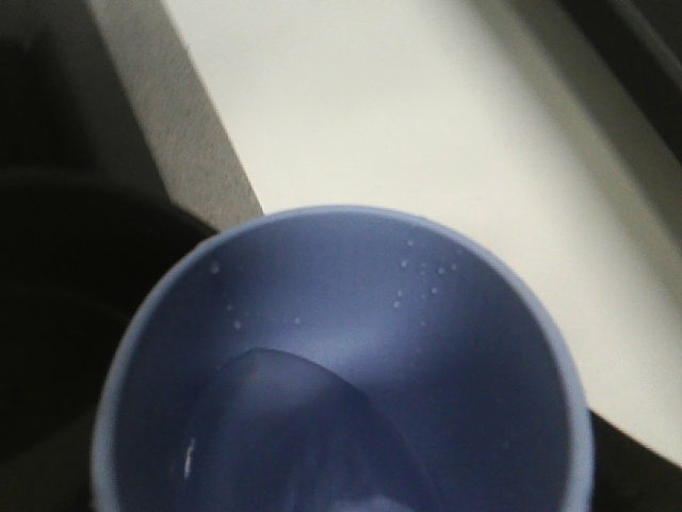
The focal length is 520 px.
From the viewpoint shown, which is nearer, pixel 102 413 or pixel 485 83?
pixel 102 413

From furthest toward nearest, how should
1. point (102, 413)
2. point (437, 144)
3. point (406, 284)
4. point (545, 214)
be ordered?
1. point (437, 144)
2. point (545, 214)
3. point (406, 284)
4. point (102, 413)

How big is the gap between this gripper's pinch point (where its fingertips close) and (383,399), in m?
0.011

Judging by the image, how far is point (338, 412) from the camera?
125mm

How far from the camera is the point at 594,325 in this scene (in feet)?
1.046

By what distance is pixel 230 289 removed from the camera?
0.102 metres

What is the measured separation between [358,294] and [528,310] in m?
0.089

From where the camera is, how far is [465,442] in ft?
0.251

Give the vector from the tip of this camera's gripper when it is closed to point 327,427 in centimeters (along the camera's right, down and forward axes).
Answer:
(-0.5, 1.1, 0.7)

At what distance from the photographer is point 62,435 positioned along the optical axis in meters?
0.072

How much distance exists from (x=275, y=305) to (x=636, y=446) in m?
0.068

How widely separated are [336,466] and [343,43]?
36.1 centimetres

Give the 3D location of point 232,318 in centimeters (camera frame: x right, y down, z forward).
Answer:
(-2.1, 1.5, 10.6)

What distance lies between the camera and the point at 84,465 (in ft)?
0.225

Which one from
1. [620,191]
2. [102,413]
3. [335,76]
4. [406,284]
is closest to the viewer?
[102,413]

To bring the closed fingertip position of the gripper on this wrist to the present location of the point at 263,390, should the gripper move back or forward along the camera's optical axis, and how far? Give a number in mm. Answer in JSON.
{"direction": "back", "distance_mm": 21}

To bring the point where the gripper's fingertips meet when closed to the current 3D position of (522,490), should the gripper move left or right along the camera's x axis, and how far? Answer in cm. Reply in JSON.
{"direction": "right", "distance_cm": 1.9}

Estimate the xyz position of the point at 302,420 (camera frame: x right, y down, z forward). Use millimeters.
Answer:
(-8, 40, 120)

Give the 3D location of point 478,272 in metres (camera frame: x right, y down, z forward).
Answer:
(0.026, 0.005, 0.098)

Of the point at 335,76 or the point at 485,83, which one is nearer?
the point at 485,83

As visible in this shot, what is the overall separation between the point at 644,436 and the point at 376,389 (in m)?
0.262

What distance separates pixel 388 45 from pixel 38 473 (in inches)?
14.83

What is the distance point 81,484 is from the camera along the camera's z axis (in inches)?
2.60

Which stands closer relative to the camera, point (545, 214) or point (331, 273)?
point (331, 273)

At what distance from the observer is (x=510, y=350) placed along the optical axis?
0.094 metres

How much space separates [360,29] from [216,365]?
35.7 cm

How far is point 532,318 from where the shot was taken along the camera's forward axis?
7.17 inches
